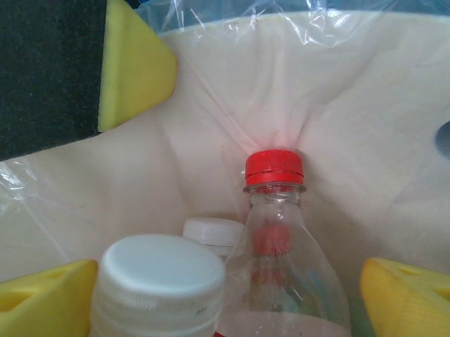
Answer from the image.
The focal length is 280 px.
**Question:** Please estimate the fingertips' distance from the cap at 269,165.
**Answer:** My estimate: 1.9 inches.

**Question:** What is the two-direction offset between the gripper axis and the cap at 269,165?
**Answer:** Shift 0.7 inches to the right and 0.8 inches up.

